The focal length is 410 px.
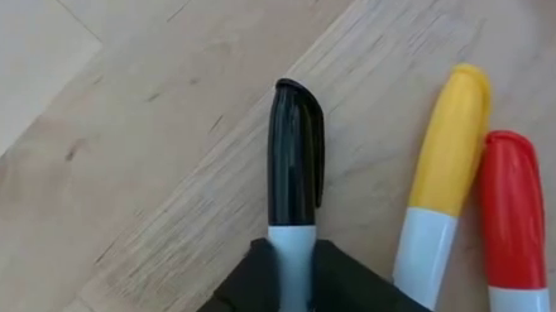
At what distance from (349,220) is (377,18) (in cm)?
5.1

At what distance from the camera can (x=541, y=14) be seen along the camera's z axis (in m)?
0.10

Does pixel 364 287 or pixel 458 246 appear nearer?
pixel 364 287

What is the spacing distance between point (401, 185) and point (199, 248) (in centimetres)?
5.3

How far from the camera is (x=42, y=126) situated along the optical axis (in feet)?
0.36

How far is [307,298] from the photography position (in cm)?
9.6

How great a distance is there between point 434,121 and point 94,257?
0.09 meters

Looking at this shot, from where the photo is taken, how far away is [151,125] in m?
0.11

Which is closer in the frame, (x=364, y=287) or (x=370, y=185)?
(x=364, y=287)

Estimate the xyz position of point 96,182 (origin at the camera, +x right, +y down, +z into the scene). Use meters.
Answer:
(-0.049, 0.007, 0.107)

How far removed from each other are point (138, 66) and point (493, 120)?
0.299 feet

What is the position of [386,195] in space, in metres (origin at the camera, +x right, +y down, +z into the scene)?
(0.026, 0.010, 0.102)

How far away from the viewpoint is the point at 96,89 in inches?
4.33

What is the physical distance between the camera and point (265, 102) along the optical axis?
4.18 inches

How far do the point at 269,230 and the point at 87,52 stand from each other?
0.229 feet

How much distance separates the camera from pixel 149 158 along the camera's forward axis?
10.7 centimetres

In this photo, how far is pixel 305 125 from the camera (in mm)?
100

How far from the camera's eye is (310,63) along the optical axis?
0.11 metres

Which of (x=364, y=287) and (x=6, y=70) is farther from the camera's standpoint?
(x=6, y=70)

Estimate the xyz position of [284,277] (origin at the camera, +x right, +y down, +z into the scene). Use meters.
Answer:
(0.002, 0.029, 0.096)
